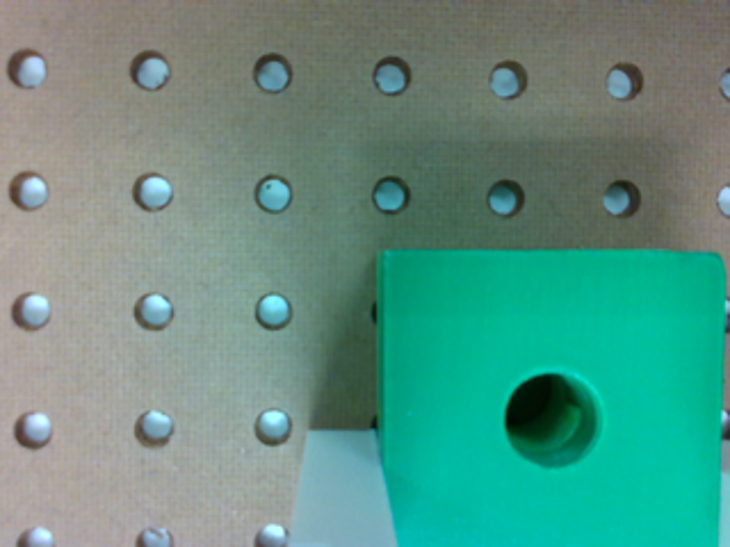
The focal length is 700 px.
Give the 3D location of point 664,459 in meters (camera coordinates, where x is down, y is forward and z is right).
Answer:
(0.033, 0.124, 0.052)

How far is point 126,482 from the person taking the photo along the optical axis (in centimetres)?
15.2

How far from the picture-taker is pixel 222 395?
0.497ft

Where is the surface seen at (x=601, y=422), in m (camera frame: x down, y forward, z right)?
(0.027, 0.124, 0.041)

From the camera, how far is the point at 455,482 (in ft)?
0.404

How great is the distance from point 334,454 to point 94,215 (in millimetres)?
71

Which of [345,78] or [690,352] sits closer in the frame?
[690,352]

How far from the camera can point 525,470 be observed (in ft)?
0.405

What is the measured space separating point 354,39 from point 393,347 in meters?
0.069

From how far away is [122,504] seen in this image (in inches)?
5.98

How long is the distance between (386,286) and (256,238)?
0.133 feet

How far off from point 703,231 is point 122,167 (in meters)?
0.126

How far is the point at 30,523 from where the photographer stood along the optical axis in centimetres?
15.1

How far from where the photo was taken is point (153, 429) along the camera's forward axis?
15.3 centimetres

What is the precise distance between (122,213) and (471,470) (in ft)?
0.289

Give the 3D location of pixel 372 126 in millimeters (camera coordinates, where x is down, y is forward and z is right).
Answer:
(-31, 150, 1)

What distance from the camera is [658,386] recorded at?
0.124m

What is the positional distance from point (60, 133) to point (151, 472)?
0.075m

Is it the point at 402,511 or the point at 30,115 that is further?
the point at 30,115

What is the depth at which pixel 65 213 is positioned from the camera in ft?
0.486

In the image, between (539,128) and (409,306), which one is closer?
(409,306)
